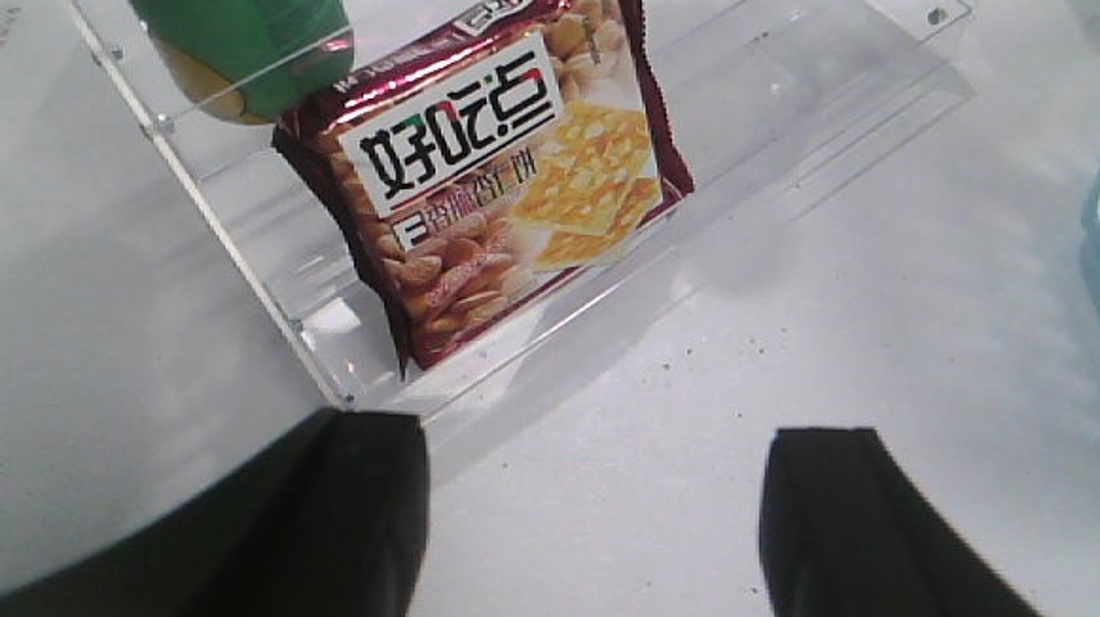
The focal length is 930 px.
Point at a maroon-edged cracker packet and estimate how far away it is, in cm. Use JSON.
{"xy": [485, 163], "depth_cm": 33.5}
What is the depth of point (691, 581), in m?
0.342
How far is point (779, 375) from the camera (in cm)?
38.6
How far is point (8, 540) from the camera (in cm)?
35.9
